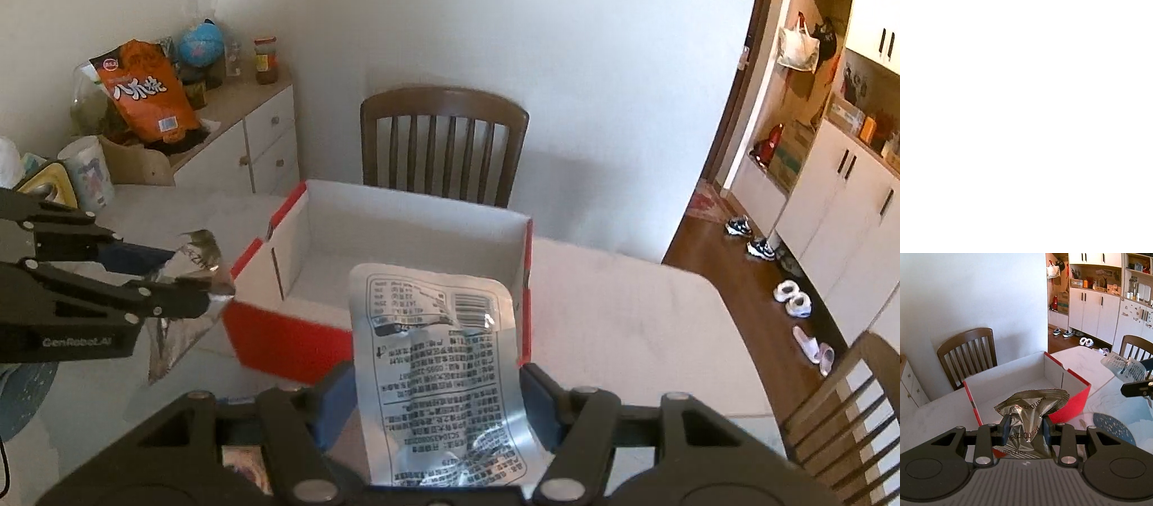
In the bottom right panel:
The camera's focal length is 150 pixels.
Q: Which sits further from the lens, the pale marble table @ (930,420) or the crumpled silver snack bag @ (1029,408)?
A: pale marble table
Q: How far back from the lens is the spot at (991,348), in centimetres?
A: 112.6
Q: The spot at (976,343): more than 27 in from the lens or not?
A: Yes
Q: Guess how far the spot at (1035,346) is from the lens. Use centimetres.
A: 146.8
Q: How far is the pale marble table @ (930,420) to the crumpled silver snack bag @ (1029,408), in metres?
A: 0.431
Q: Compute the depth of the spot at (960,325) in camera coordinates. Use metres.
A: 0.949
